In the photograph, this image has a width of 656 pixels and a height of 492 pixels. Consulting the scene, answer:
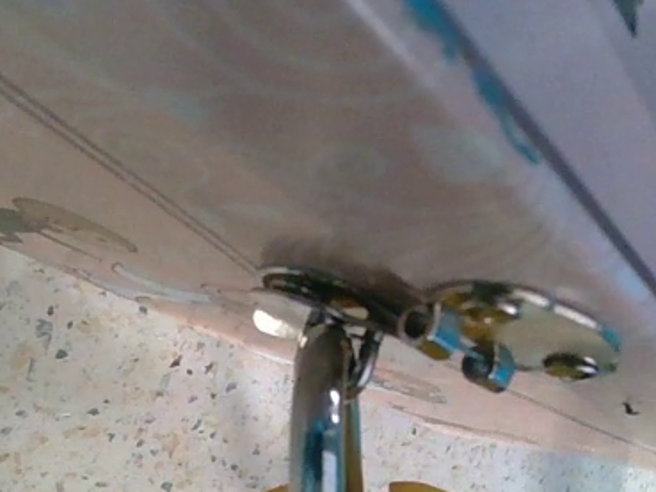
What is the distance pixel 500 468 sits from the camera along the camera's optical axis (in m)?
0.255

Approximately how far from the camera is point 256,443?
0.169 meters

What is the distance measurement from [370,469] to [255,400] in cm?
5.3

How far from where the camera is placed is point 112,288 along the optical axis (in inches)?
5.22

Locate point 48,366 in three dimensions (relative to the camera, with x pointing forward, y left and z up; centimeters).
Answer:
(13.1, 5.3, -2.3)

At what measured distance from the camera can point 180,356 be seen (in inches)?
5.95

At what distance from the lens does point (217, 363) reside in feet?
0.520

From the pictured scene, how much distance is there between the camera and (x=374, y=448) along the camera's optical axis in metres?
0.201

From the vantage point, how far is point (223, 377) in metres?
0.160

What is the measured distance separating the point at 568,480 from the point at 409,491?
249 mm

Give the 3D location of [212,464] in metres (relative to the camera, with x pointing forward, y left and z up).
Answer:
(0.160, 0.027, -0.051)

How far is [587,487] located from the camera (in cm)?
31.5

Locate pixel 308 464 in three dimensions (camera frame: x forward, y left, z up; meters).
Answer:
(0.062, 0.002, -0.020)

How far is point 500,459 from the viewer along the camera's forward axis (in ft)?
0.836
